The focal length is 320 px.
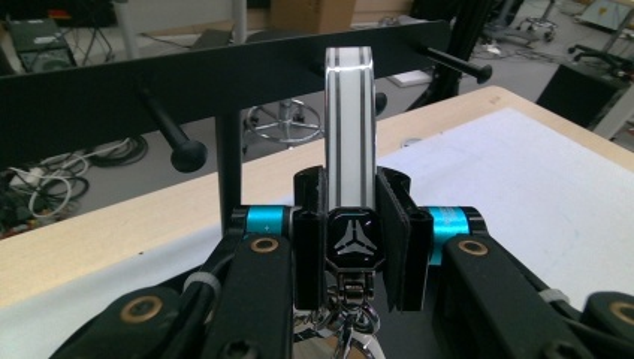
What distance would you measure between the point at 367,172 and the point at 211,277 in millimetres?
48

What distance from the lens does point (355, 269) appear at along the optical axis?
0.09 meters

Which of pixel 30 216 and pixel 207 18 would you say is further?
pixel 207 18

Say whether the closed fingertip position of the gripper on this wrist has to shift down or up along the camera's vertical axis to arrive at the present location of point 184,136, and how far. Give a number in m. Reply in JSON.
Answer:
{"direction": "up", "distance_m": 0.017}

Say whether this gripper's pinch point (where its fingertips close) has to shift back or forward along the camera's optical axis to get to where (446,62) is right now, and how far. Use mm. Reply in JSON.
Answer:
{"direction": "forward", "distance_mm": 47}

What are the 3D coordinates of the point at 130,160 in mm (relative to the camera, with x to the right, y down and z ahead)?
(-752, -70, 1310)

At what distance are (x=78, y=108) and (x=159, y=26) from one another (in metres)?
1.67

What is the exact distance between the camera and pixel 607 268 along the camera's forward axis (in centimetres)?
31.7

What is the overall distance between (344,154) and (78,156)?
150.9cm

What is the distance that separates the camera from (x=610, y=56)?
2875 mm

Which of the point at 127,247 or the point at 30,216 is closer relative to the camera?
the point at 127,247

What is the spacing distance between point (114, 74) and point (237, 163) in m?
0.07

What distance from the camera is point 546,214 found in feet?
1.19

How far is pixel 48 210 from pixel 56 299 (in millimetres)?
1109

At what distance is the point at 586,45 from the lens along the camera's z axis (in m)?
3.35

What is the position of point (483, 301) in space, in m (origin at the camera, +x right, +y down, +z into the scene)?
(0.028, 0.020, 0.053)

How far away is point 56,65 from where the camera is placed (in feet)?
3.75

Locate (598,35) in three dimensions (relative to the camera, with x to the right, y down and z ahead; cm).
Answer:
(302.0, -152.5, 343.2)

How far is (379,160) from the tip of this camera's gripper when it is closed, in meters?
0.29

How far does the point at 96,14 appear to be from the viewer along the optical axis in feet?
6.40

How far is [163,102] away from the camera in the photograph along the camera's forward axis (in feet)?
0.35

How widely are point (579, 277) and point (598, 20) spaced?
15.164 ft

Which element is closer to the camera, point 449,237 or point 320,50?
point 449,237

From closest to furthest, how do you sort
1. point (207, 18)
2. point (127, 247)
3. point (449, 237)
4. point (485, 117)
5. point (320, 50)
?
point (449, 237) < point (320, 50) < point (127, 247) < point (485, 117) < point (207, 18)

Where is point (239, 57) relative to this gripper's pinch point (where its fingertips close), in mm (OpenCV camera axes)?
(-37, -49, 1)

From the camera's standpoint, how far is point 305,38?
123 mm

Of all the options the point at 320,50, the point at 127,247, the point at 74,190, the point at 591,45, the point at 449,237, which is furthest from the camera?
the point at 591,45
